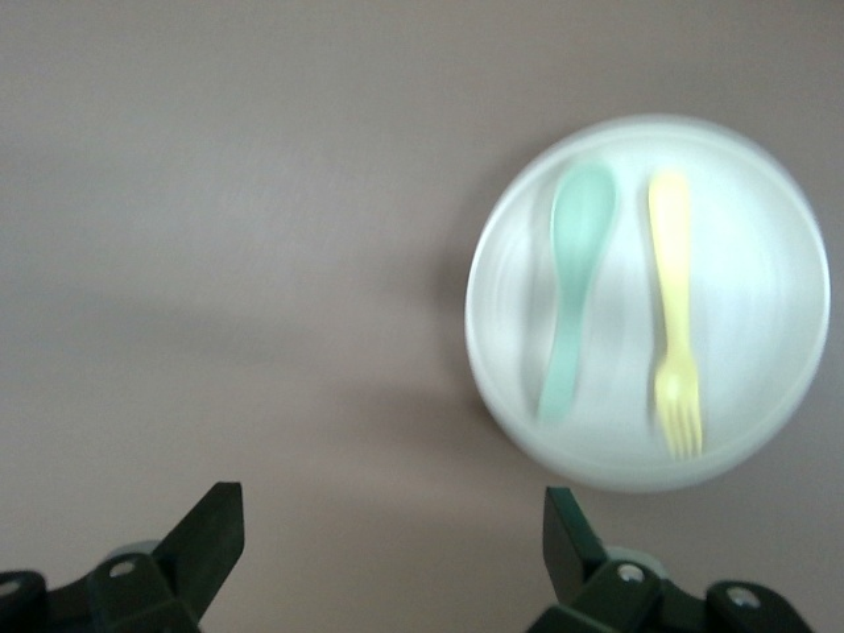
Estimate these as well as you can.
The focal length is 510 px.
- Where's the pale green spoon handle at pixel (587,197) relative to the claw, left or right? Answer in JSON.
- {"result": "right"}
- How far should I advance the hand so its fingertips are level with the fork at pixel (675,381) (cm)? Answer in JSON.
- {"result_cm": 14.1}
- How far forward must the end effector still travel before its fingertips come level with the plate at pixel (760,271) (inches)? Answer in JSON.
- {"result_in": 5.6}
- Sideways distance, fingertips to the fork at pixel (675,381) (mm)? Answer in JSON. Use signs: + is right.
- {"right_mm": 159}
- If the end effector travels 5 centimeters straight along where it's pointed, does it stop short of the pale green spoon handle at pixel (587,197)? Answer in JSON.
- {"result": true}
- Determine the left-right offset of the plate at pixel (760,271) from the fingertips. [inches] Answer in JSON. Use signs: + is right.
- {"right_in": 8.1}
